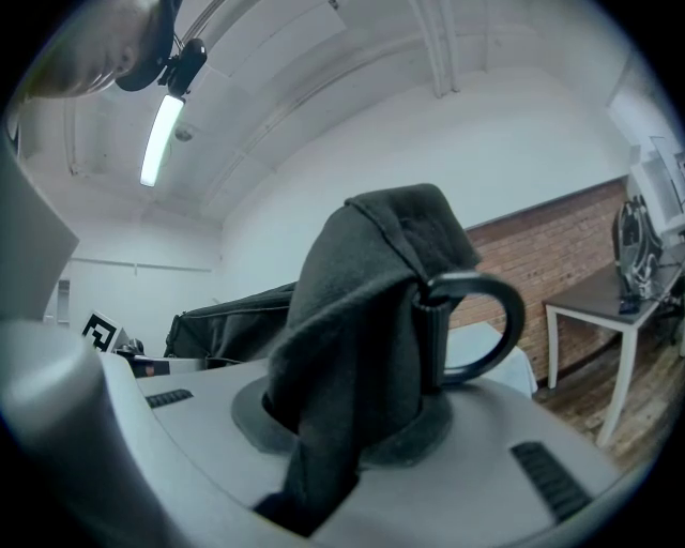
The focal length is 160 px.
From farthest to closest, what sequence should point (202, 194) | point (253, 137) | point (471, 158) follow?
point (202, 194) → point (253, 137) → point (471, 158)

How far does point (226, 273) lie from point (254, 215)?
107.7cm

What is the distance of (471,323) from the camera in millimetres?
933

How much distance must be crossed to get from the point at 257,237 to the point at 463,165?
2.19 m

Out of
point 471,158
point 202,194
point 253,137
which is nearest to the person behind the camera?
point 471,158

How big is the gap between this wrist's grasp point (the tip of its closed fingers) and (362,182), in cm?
137.9

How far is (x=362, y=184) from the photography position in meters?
1.23

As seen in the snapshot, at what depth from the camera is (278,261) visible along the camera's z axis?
5.412 feet

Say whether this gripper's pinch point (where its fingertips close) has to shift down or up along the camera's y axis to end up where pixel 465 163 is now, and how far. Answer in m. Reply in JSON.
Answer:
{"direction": "up", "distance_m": 0.825}

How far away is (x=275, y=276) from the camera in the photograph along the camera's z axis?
1.67 metres

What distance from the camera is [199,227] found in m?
2.06

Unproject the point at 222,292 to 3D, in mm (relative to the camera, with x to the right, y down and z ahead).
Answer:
(-1980, 344, 2239)

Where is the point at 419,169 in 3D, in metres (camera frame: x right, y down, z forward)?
(0.554, -0.758, 1.019)

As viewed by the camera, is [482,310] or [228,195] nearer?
[482,310]

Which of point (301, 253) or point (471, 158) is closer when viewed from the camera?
point (471, 158)

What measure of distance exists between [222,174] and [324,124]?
4.653 ft

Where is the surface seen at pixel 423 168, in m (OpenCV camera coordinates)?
(0.583, -0.762, 1.004)

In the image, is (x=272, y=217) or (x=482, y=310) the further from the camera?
(x=272, y=217)

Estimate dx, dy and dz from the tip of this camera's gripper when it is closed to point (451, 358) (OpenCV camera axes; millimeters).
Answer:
(521, 364, 532)

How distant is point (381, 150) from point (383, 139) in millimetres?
119

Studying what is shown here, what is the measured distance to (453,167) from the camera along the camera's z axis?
90.2 cm

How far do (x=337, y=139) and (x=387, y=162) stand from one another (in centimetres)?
64.2

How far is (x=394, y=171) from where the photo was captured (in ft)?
3.62

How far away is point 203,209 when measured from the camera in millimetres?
1987

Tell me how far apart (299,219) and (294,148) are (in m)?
0.91

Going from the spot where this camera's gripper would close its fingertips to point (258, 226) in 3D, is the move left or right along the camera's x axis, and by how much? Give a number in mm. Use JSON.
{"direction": "left", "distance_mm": 1071}

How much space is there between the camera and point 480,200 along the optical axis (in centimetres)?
83.5
